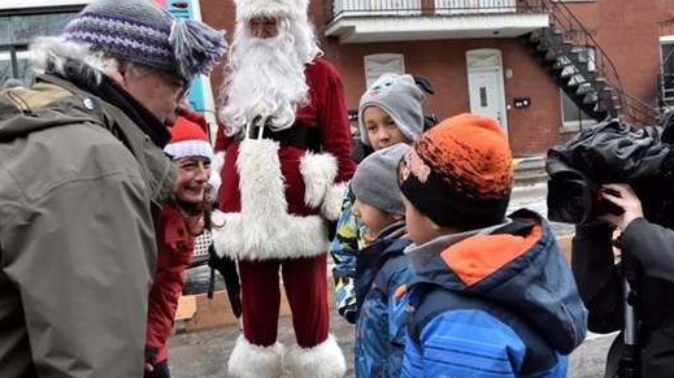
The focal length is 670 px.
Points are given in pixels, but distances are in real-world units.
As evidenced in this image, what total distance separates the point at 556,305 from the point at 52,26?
728 centimetres

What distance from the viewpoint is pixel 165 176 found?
5.25 ft

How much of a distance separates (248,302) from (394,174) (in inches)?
61.0

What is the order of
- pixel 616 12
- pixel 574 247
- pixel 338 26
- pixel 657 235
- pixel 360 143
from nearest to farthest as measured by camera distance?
pixel 657 235 < pixel 574 247 < pixel 360 143 < pixel 338 26 < pixel 616 12

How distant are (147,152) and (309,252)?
201cm

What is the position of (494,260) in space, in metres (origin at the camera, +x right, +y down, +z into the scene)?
(0.37, 0.17, 1.60)

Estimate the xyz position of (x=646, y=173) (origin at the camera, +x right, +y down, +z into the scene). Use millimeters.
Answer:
(996, -51, 2171)

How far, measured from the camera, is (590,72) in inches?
652

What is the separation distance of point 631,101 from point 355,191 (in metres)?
17.4

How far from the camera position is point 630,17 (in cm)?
1791

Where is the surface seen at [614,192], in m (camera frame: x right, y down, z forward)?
(0.91, 0.01, 2.20)

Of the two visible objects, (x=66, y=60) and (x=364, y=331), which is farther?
(x=364, y=331)

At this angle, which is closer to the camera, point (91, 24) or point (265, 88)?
point (91, 24)

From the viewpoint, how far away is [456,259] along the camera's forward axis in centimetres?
162

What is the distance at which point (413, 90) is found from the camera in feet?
10.4

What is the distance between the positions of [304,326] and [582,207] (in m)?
1.89

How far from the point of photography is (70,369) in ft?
4.05

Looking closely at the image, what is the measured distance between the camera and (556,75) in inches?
663

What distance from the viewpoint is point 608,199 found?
7.21 feet

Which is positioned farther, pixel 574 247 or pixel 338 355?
pixel 338 355

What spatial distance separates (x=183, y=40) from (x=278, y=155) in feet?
6.12

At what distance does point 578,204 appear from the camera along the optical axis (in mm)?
2167

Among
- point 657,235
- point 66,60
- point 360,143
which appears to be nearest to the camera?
point 66,60
